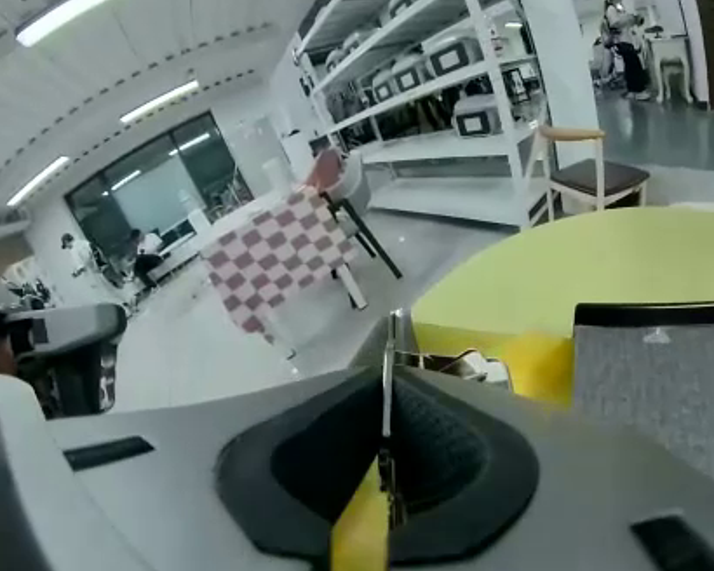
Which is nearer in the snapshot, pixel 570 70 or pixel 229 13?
pixel 570 70

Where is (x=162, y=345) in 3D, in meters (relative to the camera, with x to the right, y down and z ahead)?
(-2.024, 0.684, 2.489)

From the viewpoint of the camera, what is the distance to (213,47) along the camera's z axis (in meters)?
2.61

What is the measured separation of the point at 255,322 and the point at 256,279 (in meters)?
0.23

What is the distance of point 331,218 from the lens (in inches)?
51.45

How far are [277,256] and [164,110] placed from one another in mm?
5006

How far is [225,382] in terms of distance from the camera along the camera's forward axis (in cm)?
164.7

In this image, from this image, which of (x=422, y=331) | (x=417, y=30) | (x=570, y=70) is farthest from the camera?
(x=417, y=30)

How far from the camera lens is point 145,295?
4380mm

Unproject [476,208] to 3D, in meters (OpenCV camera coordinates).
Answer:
(0.829, -0.525, 1.647)

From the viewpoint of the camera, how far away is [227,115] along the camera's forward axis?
4.19 meters

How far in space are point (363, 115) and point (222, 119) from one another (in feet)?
13.01

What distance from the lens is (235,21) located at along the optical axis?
2.27 m

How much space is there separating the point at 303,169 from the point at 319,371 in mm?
4794

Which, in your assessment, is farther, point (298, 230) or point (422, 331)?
point (298, 230)

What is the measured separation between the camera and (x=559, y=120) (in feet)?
3.47

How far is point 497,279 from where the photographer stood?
32.1 cm

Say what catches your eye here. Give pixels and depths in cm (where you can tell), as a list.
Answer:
- black tray (697, 404)
- container (540, 361): 18.7 cm
